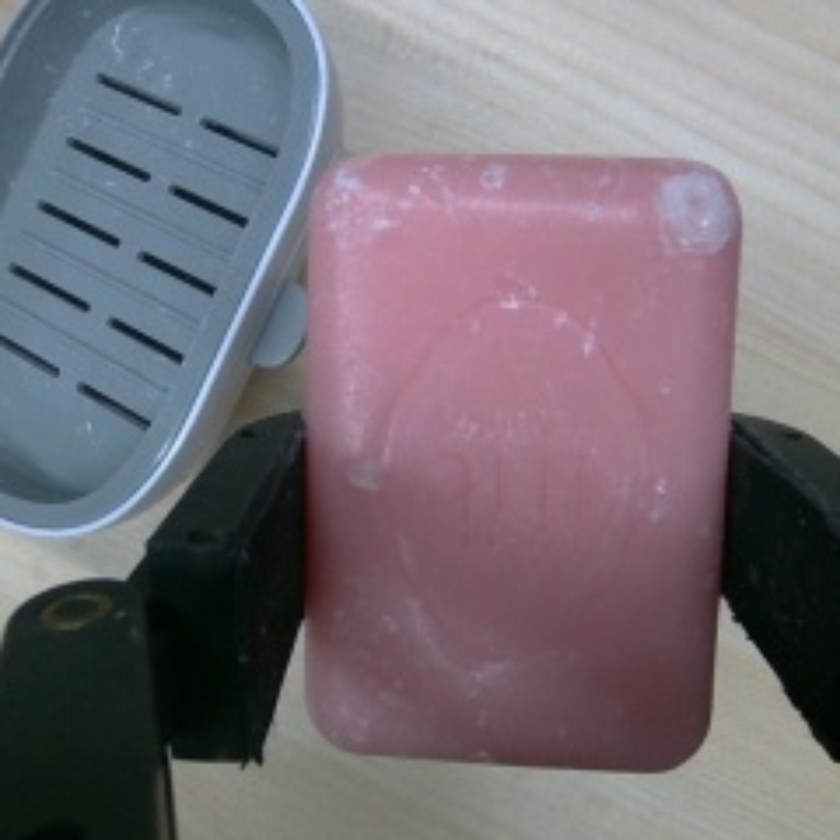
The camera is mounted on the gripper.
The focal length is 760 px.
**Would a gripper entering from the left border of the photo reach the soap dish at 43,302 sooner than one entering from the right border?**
Yes

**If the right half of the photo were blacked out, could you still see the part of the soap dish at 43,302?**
Yes

